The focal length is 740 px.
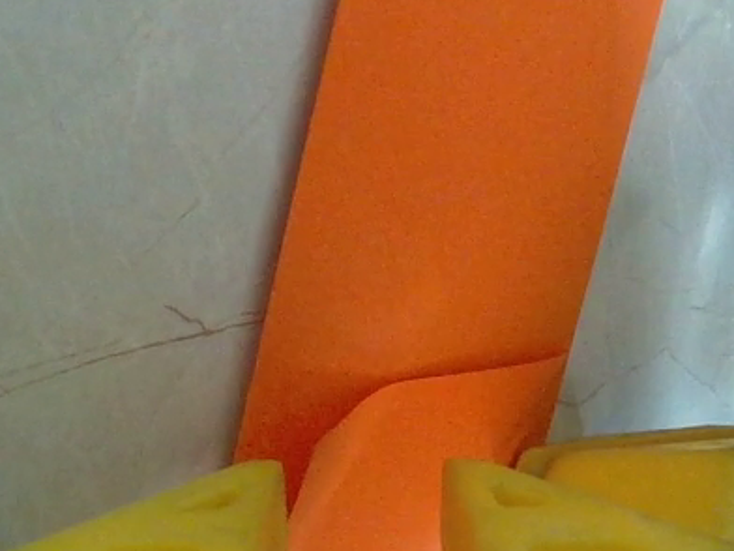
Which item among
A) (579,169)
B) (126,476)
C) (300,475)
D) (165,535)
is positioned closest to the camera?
(165,535)

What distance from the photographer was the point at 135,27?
0.078 m

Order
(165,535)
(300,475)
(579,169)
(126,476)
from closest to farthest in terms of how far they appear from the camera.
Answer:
(165,535), (126,476), (300,475), (579,169)

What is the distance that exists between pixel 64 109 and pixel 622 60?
12.3 centimetres

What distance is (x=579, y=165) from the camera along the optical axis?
0.155 meters

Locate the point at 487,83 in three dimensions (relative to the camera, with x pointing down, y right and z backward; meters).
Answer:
(-0.033, 0.021, -0.125)

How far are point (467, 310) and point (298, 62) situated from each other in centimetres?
6.2

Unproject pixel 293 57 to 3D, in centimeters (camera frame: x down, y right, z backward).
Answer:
(-2.9, -1.0, -9.4)

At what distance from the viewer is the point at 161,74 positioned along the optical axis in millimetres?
82

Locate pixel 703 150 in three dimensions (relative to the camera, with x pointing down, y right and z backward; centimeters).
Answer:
(-3.5, 9.4, -20.4)

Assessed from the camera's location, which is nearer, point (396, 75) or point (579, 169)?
point (396, 75)

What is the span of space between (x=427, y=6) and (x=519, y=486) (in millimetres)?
69

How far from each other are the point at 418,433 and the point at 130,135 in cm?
7.7

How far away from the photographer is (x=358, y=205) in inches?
4.33

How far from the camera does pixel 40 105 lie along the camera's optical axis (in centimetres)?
7.3

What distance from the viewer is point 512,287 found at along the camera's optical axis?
0.486 feet

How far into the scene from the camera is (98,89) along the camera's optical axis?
0.252 feet

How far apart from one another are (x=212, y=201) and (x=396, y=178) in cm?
3.3

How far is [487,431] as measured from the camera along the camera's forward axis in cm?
15.2

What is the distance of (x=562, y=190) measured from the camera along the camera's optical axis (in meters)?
0.152

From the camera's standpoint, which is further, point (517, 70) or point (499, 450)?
point (499, 450)

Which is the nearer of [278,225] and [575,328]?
[278,225]

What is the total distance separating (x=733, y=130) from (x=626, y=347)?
0.076 meters
